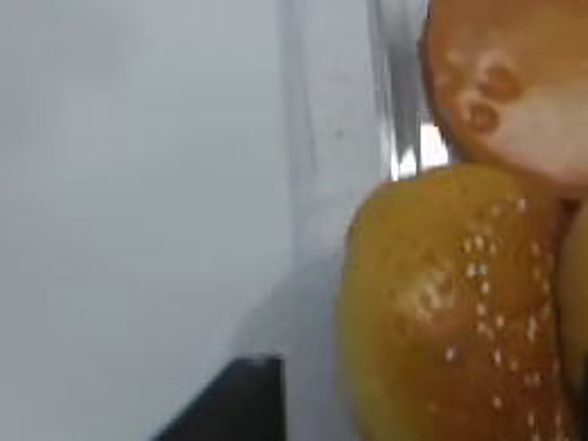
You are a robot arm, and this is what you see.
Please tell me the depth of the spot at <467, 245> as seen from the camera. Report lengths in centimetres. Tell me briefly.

Roughly 25.5 centimetres.

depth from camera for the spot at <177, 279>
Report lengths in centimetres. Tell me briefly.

Around 34.5 centimetres.

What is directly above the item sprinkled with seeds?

A shiny, brown, rounded bread item is above it.

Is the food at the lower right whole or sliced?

It looks whole.

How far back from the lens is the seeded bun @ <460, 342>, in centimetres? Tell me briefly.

Roughly 24.8 centimetres.

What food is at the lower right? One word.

Bun

